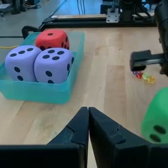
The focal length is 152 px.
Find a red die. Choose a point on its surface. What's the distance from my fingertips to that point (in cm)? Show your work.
Where the fingertips would meet: at (87, 111), depth ≈ 11.0 cm
Red die: at (52, 39), depth ≈ 41.0 cm
Forward = object depth - fingertip depth = 41.0 - 11.0 = 30.0 cm
Right of the fingertips ≈ -6.6 cm
Down from the fingertips ≈ -14.4 cm
Straight-line distance = √(forward² + right² + down²) = √(30.0² + (-6.6)² + (-14.4)²) = 33.9 cm
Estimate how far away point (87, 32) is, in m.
0.620
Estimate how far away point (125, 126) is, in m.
0.288
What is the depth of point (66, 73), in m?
0.340
